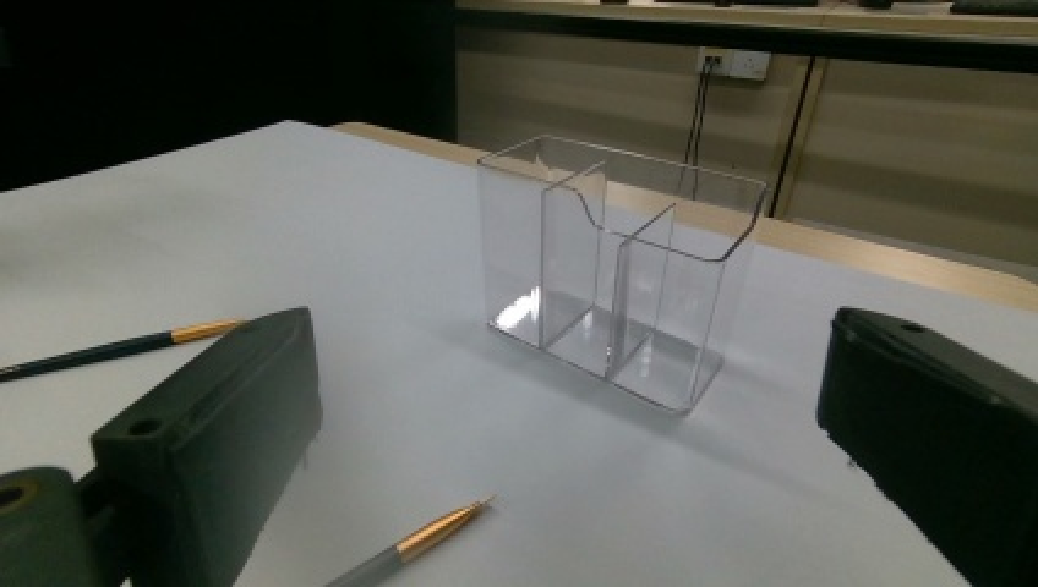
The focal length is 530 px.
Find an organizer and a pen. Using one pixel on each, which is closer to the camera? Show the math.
Organizer: pixel (635, 321), depth ≈ 24.4 cm
Pen: pixel (128, 348), depth ≈ 29.7 cm
Compare the depths: 24.4 < 29.7
Closer to the camera: organizer
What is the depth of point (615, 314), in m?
0.250
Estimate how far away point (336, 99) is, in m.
1.362
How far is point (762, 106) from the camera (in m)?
1.362
